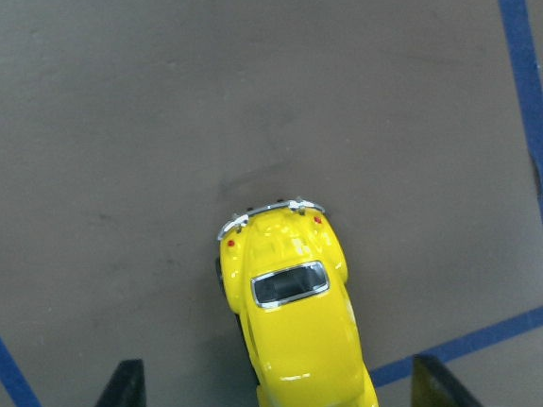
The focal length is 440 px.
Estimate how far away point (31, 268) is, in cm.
17.4
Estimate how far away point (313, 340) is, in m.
0.15
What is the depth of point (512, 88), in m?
0.17
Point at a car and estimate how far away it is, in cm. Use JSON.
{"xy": [281, 267], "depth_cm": 15.1}
